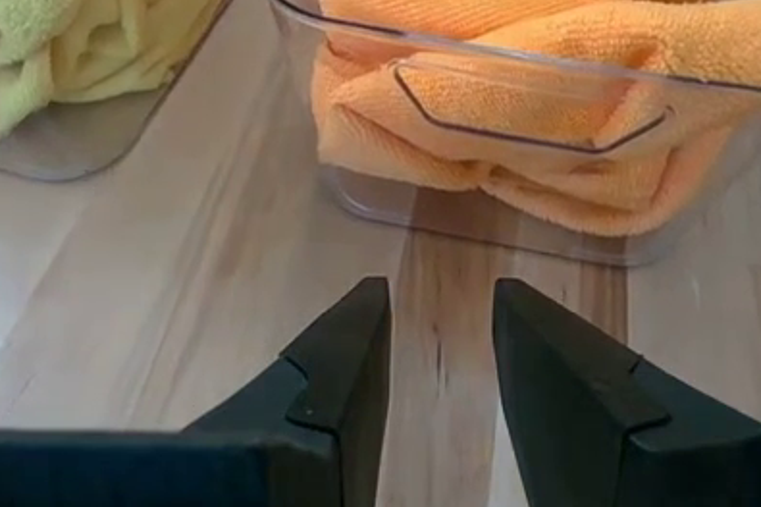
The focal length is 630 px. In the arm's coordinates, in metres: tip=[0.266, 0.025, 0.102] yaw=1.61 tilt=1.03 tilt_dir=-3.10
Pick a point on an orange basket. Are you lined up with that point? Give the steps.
Orange basket: pixel (561, 103)
Going straight down, the gripper lands at: (427, 486)
Offset right in the picture: about 0.033 m
Offset up in the picture: about 0.064 m
Picture right, in the arm's axes = (cos(yaw), sin(yaw)) = (cos(1.61), sin(1.61)) = (-0.039, 0.999)
Picture up, in the arm's axes = (-sin(yaw), cos(yaw)) = (-0.999, -0.039)
Move = offset right * picture right + offset up * picture up = 0.033 * (-0.039, 0.999) + 0.064 * (-0.999, -0.039) = (-0.065, 0.030) m
New position = tip + move = (0.266, 0.025) + (-0.065, 0.030) = (0.201, 0.055) m
Length of the move = sqrt((-0.065)^2 + 0.030^2) = 0.072 m
Lined up (within 0.02 m)? 0.072 >= 0.02, so no
